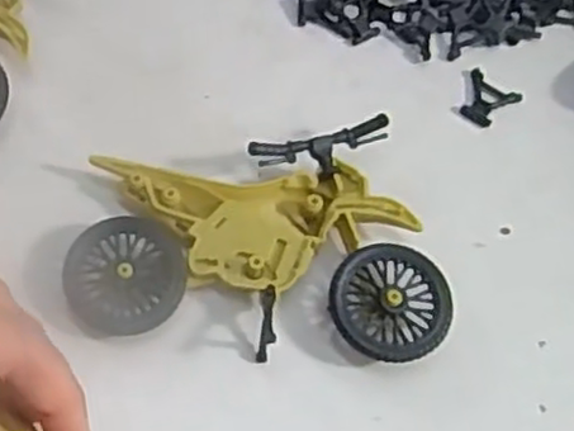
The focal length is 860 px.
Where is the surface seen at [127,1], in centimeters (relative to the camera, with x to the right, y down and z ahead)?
(-6.1, -8.1, 32.4)

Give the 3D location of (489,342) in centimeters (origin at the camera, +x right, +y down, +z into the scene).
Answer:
(6.5, 4.1, 28.7)

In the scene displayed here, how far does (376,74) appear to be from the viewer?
0.33 m

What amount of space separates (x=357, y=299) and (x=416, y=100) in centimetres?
8.7

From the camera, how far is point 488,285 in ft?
0.97

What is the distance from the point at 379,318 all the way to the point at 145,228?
3.11 inches

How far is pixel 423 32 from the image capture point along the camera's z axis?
1.104 ft

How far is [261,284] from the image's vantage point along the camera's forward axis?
273 mm

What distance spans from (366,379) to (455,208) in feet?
0.23

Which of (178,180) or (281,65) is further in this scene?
(281,65)

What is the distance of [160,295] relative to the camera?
0.865 ft

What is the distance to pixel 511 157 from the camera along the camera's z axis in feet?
1.05

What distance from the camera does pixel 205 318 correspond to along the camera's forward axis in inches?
10.76

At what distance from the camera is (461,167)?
0.31m

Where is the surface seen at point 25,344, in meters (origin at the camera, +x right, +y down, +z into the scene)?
(-0.065, 0.032, 0.207)

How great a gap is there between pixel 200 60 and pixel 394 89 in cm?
7.2

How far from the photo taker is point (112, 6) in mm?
321

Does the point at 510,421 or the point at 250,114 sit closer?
the point at 510,421

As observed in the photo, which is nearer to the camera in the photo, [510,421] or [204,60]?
[510,421]

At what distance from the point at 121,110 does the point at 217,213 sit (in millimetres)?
56

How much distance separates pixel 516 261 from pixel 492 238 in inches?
0.43
